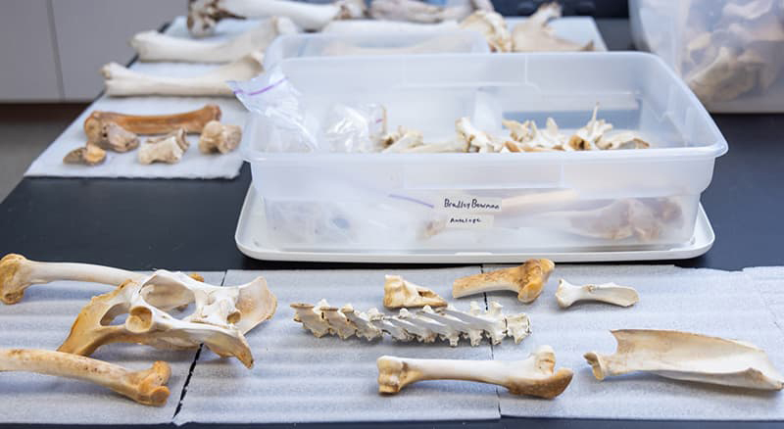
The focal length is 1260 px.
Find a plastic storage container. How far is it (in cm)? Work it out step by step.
Location: (489, 178)
Edges: (250, 163), (724, 147)
Size in the image = √((724 - 250)² + (163 - 147)²) = 474 px
Actual size ≈ 57.0 cm
Distance from the camera = focal length × actual size / size in the image = 1260 × 57.0 / 474 = 151.5 cm
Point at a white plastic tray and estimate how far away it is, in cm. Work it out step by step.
Location: (262, 248)
Edges: (234, 240), (705, 252)
Size in the image = √((705 - 234)² + (252 - 240)²) = 471 px
Actual size ≈ 57.0 cm
Distance from the camera = focal length × actual size / size in the image = 1260 × 57.0 / 471 = 152.5 cm
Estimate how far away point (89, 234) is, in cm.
160.5
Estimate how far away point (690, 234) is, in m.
1.519
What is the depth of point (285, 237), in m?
1.532
